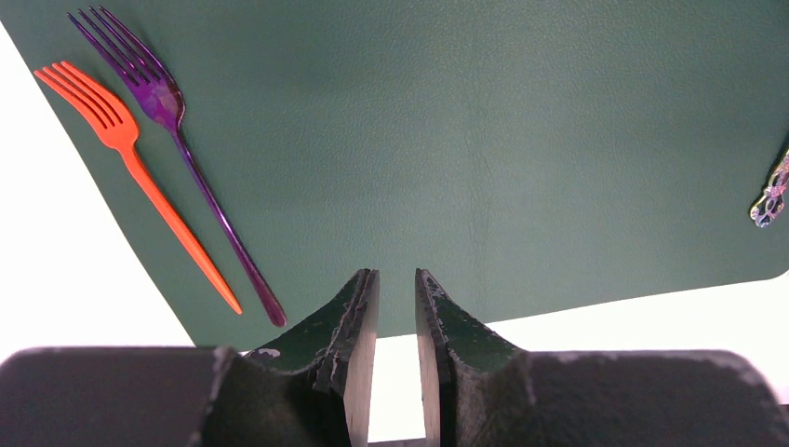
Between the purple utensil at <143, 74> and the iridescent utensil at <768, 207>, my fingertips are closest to the purple utensil.
